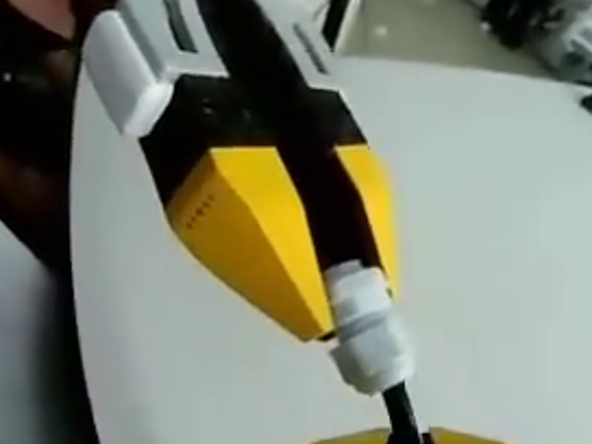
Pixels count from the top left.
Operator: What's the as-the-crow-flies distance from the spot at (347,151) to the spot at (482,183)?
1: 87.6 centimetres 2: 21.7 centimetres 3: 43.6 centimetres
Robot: 3
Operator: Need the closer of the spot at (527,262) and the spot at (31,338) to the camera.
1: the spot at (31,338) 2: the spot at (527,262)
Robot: 1
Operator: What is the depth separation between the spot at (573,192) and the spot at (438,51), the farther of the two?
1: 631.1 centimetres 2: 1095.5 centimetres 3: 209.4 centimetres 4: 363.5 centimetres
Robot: 3
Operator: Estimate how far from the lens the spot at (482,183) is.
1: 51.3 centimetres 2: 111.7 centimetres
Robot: 1
